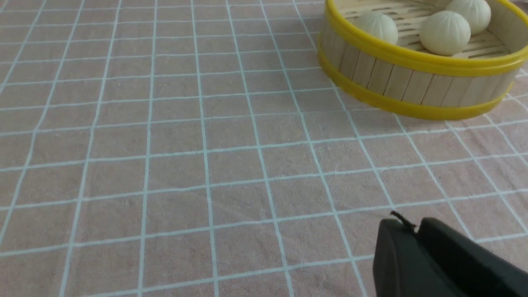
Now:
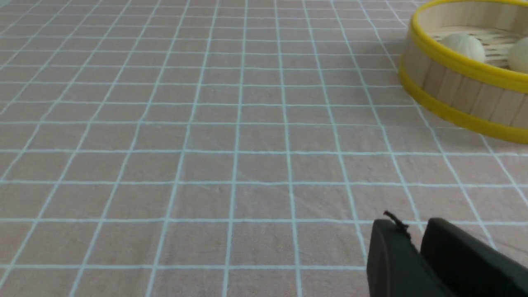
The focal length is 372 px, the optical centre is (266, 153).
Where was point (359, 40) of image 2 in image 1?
[277, 17]
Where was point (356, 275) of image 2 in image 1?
[274, 278]
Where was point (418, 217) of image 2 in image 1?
[333, 207]
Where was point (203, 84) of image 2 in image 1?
[108, 77]
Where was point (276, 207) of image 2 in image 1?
[192, 215]
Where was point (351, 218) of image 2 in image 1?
[270, 216]
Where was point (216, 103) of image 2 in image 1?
[125, 100]
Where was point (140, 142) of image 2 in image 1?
[37, 155]
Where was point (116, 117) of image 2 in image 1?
[8, 126]
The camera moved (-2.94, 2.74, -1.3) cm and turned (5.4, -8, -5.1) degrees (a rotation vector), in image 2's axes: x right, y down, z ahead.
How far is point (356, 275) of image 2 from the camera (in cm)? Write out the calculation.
Match in image 1: (274, 278)
Lens distortion: small
Corrected for the turn = (274, 278) rotated by (-5.4, 8, 5.1) degrees = (314, 323)
Shift in y = 323 - 275 = 48 px
Pixels from centre = 323 - 153 = 170 px
Depth = (focal length · move down - pixels from centre · move ahead) / shift = (372 · 2.74 - 170 · (-1.3)) / 48 = (1019.28 - (-221)) / 48 = 1240.28 / 48 = 25.8 cm
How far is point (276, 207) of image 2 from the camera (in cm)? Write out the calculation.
Match in image 1: (192, 215)
Lens distortion: small
Corrected for the turn = (192, 215) rotated by (-5.4, 8, 5.1) degrees = (237, 246)
Shift in x = 237 - 276 = -39 px
Pixels from centre = 237 - 266 = -29 px
Depth = (focal length · move right - pixels from centre · move ahead) / shift = (372 · (-2.94) - (-29) · (-1.3)) / (-39) = (-1093.68 - 37.7) / (-39) = -1131.38 / (-39) = 29.0 cm
